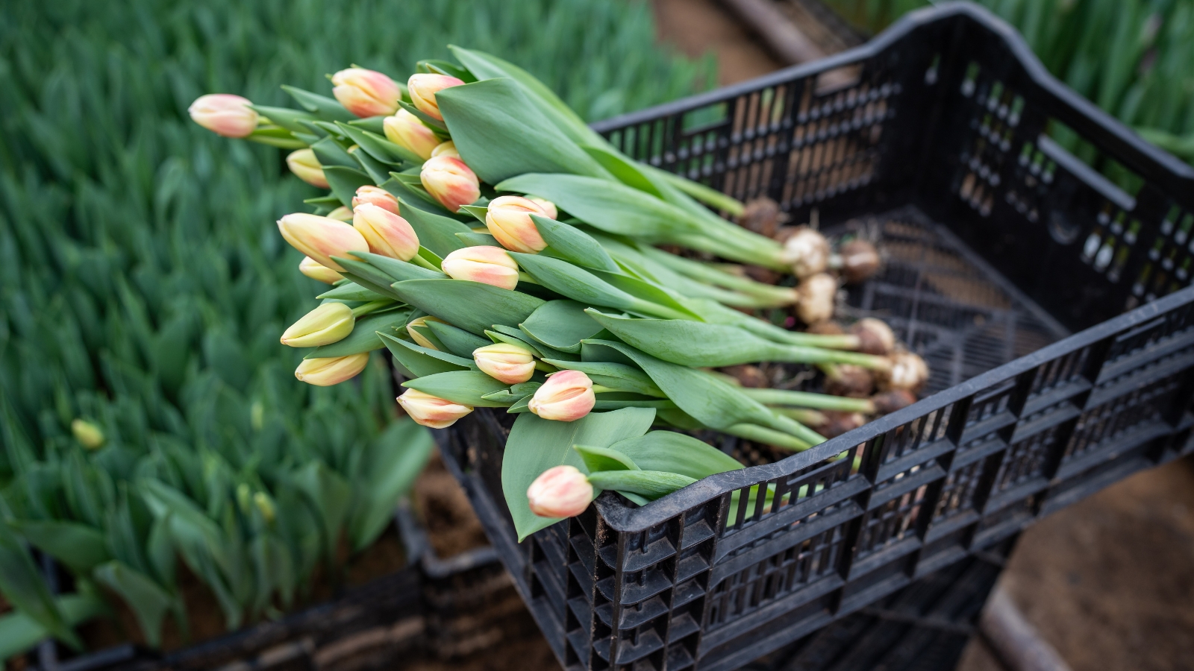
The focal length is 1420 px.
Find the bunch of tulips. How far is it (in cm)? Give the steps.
Location: (555, 287)
Edge pixels: (191, 113), (901, 406)
Size in pixels = √((901 - 191)² + (406 - 113)²) = 768 px
Physical size ≈ 45.4 cm
Depth = focal length · physical size / size in pixels = 1420 · 45.4 / 768 = 83.9 cm
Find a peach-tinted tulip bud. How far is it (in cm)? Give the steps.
Location: (322, 238)
Edge pixels: (278, 224), (367, 251)
Size in pixels = √((367 - 278)² + (251 - 224)²) = 93 px
Physical size ≈ 4.9 cm
Depth = focal length · physical size / size in pixels = 1420 · 4.9 / 93 = 74.8 cm
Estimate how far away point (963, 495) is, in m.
0.95
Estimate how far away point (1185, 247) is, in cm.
107.2
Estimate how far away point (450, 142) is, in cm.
88.3
